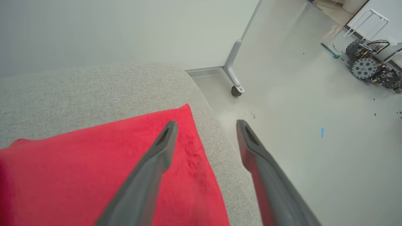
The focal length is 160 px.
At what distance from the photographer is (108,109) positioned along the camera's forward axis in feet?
0.794

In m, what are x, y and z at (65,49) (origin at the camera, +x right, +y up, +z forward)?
(-0.407, 0.186, 0.449)

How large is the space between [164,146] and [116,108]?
19.9 centimetres

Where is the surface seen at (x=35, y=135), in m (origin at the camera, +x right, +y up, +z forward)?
(-0.214, -0.031, 0.190)

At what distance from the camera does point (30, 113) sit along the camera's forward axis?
0.669 feet

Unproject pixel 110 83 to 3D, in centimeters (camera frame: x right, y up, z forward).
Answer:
(-16.1, 5.0, 27.3)

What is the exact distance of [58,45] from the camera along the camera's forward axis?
432 mm

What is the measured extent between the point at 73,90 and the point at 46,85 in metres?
0.041

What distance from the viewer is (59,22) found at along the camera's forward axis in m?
0.392

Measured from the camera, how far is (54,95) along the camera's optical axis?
9.06 inches

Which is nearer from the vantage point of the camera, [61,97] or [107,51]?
[61,97]

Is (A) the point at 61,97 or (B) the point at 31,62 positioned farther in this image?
(B) the point at 31,62

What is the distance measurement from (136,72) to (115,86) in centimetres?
5.5

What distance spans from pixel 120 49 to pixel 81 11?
0.487ft

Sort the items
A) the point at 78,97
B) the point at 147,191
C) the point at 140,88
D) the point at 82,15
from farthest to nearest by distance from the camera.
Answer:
the point at 82,15, the point at 140,88, the point at 78,97, the point at 147,191

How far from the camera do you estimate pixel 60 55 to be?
45.5cm

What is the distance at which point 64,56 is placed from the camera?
1.510 ft

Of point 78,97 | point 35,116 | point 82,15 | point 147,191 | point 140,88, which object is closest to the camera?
point 147,191

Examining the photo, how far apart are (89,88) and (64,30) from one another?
306 millimetres

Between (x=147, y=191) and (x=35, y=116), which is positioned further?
(x=35, y=116)

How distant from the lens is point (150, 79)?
31.1 cm

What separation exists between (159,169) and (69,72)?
0.970 feet

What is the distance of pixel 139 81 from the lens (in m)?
0.296
